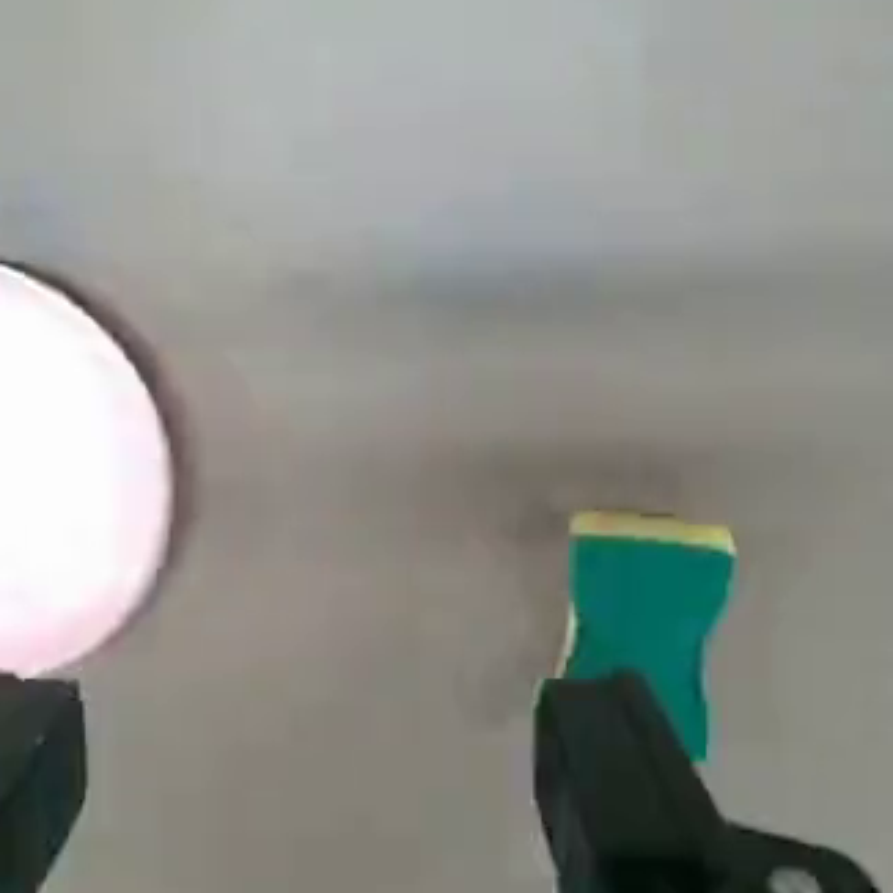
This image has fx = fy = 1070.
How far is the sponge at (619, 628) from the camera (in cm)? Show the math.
Actual size ≈ 5.9 cm
Opposite edges: (568, 620), (707, 642)
Size in the image = √((707 - 568)² + (642 - 620)²) = 141 px
Depth = focal length × actual size / size in the image = 1070 × 5.9 / 141 = 44.8 cm
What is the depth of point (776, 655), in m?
0.468
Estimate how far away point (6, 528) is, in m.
0.491
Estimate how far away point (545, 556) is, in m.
0.471
